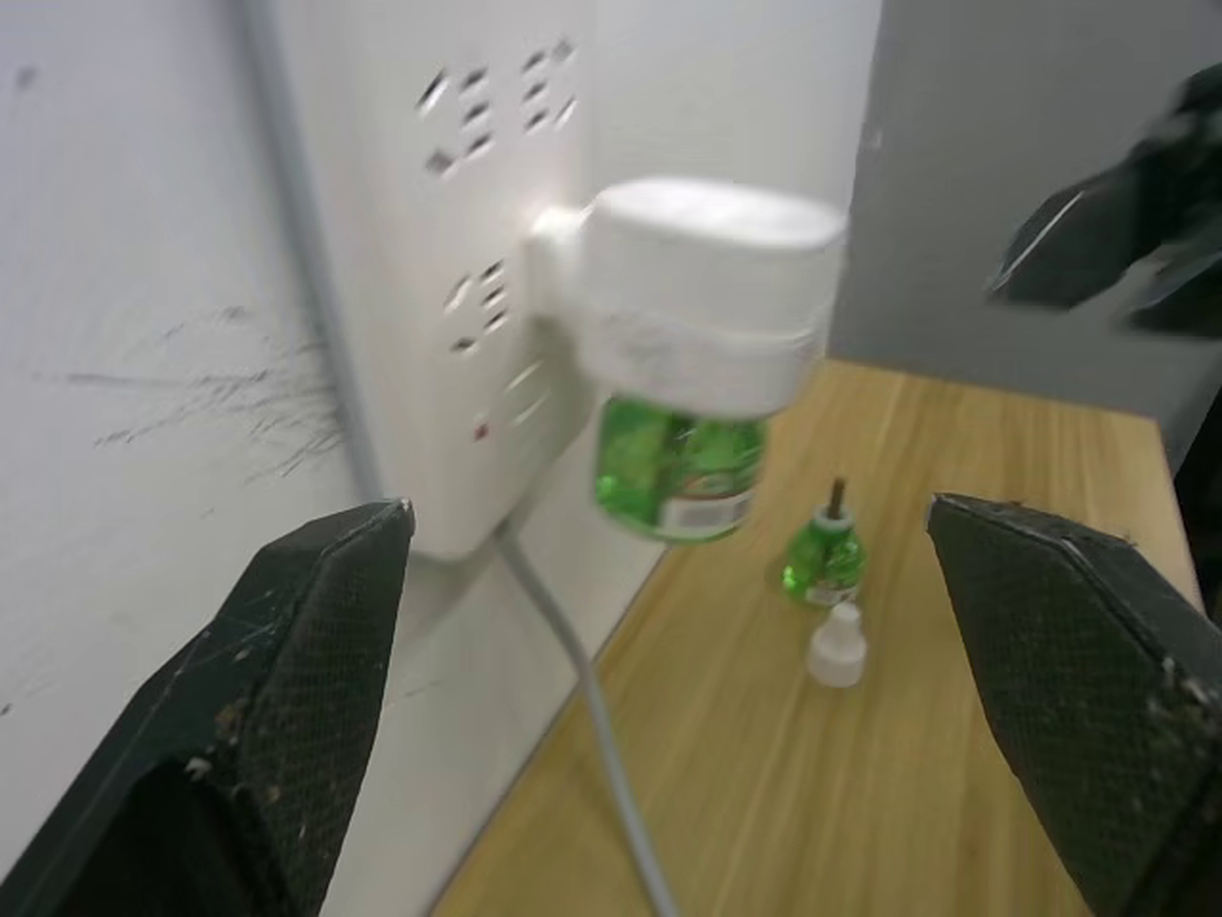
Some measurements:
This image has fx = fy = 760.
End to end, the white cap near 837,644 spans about 1.6 in.
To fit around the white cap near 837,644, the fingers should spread 1.0 in.
